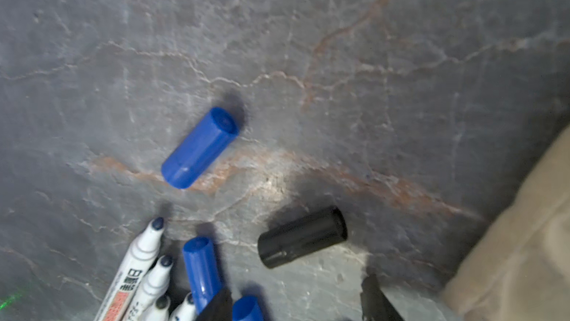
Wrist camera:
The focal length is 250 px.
### Putting the black cap at [315, 231] and the blue pen cap at [215, 131] in a lunchbox without changing their sideways order in the image, on which side does the black cap at [315, 231] end up: right or left?
right

### Taking x as the pixel column, increasing rightward, which object would argmax over x return: the blue pen cap at [215, 131] or the black cap at [315, 231]?
the black cap

